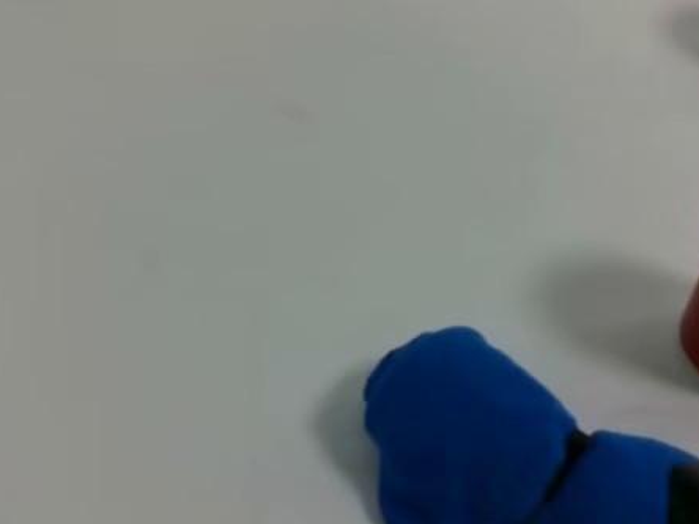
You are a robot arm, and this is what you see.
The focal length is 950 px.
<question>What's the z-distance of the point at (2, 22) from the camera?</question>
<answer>about 68.4 centimeters</answer>
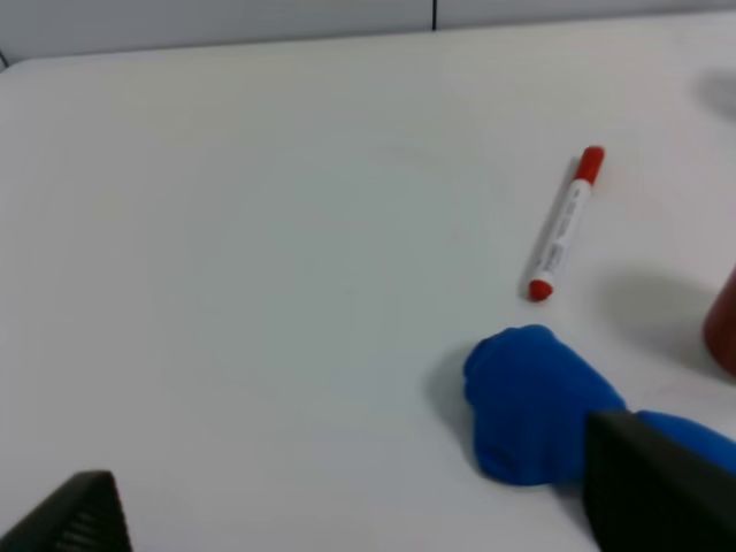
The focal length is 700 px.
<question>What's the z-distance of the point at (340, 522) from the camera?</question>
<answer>about 40.8 centimeters</answer>
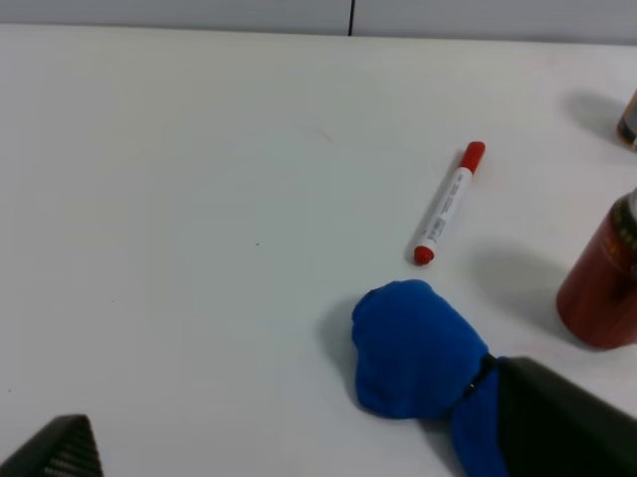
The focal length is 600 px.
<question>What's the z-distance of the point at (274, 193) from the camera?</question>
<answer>about 54.6 centimeters</answer>
